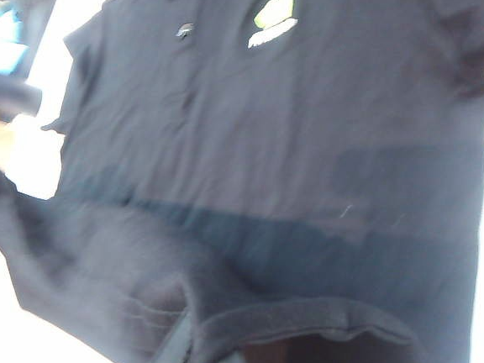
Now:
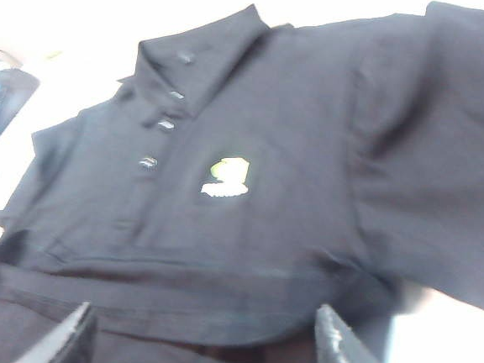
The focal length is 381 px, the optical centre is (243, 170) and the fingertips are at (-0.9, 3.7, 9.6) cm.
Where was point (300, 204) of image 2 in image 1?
[359, 19]
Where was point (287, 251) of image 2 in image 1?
[353, 73]
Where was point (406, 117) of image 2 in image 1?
out of view
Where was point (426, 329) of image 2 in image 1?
out of view
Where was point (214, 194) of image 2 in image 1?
[262, 41]
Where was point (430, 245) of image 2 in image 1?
out of view
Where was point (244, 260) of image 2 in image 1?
[306, 95]
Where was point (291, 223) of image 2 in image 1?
[352, 42]
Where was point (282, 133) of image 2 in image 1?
out of view
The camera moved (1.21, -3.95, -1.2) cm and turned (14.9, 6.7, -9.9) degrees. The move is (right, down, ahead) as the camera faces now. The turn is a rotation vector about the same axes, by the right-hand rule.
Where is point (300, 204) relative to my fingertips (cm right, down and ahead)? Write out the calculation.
Match in image 1: (359, 19)
Lens distortion: small
Corrected for the turn = (359, 19) rotated by (-14.9, -6.7, 9.9) degrees = (320, 144)
Shift in y = 144 - 204 = -60 px
Pixels from centre = 144 - 170 = -26 px
Depth = (focal length * move down - pixels from centre * move ahead) / shift = (381 * (-3.95) - (-26) * (-1.2)) / (-60) = (-1504.95 - 31.2) / (-60) = -1536.15 / (-60) = 25.6 cm
Right of the camera = (x - centre x) * depth / focal length = (300 - 243) * 25.6 / 381 = 3.8 cm
Down from the camera = (y - centre y) * depth / focal length = (204 - 170) * 25.6 / 381 = 2.3 cm
From the fingertips = (right, down, depth) - fingertips = (3.8, 2.3, 25.6) - (-0.9, 3.7, 9.6) = (4.7, -1.4, 16.0) cm
Would closing now pinch that exact spot? no
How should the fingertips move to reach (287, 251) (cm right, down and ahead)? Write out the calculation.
Match in image 1: (353, 73)
Lens distortion: small
Corrected for the turn = (353, 73) rotated by (-14.9, -6.7, 9.9) degrees = (310, 190)
Shift in y = 190 - 251 = -61 px
Pixels from centre = 190 - 170 = 20 px
Depth = (focal length * move down - pixels from centre * move ahead) / shift = (381 * (-3.95) - 20 * (-1.2)) / (-61) = (-1504.95 - (-24)) / (-61) = -1480.95 / (-61) = 24.3 cm
Right of the camera = (x - centre x) * depth / focal length = (287 - 243) * 24.3 / 381 = 2.8 cm
Down from the camera = (y - centre y) * depth / focal length = (251 - 170) * 24.3 / 381 = 5.2 cm
From the fingertips = (right, down, depth) - fingertips = (2.8, 5.2, 24.3) - (-0.9, 3.7, 9.6) = (3.7, 1.5, 14.7) cm
Would closing now pinch that exact spot? no
